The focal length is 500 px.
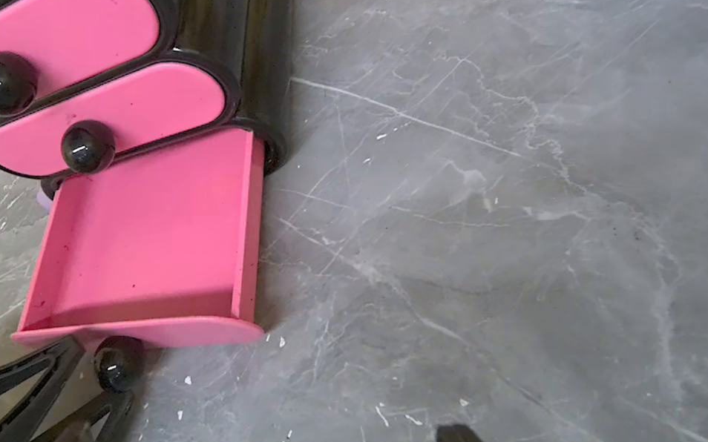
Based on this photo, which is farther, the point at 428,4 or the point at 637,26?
the point at 428,4

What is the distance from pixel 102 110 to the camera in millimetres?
263

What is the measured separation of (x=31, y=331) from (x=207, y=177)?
0.146m

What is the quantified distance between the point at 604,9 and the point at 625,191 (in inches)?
4.28

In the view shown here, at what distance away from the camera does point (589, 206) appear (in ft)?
0.883

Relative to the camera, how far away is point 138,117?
271mm

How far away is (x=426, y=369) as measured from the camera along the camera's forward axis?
0.263 m

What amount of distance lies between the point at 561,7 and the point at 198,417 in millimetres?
311

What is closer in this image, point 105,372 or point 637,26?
point 105,372

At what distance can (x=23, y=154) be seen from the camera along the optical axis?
29.4 centimetres

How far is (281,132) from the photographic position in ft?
1.030

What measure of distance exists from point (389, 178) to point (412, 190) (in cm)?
1.6

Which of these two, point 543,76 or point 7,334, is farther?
point 7,334

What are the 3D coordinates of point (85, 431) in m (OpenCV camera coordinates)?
(-0.049, 0.036, 0.087)

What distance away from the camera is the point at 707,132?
0.875 feet

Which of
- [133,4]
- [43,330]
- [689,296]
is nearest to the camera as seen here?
[133,4]

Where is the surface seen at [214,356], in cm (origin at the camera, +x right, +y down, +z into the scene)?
(-8.5, 7.5, 30.1)

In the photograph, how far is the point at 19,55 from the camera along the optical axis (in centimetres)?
22.0

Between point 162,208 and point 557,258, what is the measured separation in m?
0.244

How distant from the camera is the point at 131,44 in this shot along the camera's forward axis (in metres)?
0.224

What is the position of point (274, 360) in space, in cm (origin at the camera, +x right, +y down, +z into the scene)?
(-4.6, 7.2, 28.8)

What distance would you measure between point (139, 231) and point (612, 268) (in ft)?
0.918

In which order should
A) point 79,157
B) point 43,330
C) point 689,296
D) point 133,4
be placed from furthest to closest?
point 43,330, point 79,157, point 689,296, point 133,4
